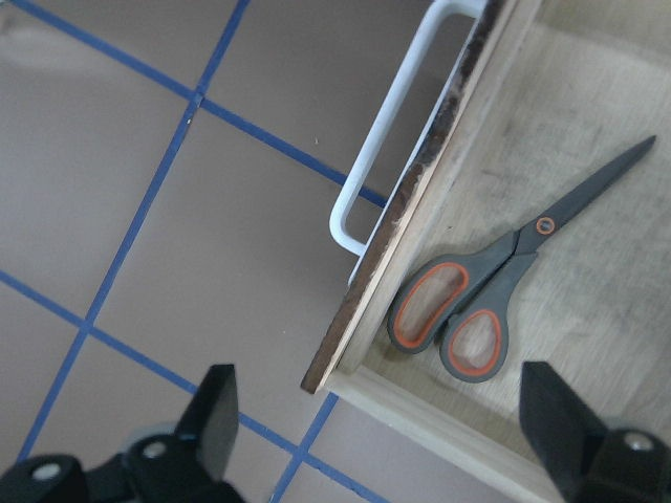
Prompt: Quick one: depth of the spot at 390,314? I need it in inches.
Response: about 12.5 in

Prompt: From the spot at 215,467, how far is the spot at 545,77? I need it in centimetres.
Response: about 29.1 cm

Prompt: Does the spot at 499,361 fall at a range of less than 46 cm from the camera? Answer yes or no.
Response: yes

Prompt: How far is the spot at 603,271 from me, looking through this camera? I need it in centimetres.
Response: about 29.5 cm

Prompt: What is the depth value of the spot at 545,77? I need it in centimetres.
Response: about 30.3 cm

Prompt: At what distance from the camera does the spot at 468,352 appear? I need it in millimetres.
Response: about 314 mm

